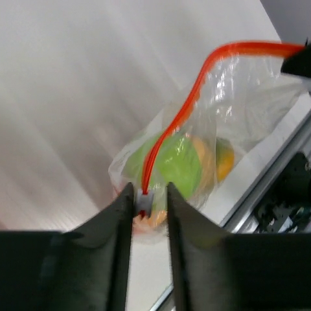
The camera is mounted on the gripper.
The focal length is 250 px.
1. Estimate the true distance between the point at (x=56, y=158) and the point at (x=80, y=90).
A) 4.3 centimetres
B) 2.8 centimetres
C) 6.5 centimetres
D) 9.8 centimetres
D
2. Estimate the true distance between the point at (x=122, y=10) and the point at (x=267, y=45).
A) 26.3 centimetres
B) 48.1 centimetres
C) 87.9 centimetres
A
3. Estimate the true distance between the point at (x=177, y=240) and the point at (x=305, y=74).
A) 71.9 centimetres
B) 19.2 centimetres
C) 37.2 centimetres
B
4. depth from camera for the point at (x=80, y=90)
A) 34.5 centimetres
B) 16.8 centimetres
A
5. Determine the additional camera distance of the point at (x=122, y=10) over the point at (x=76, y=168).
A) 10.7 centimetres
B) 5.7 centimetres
B
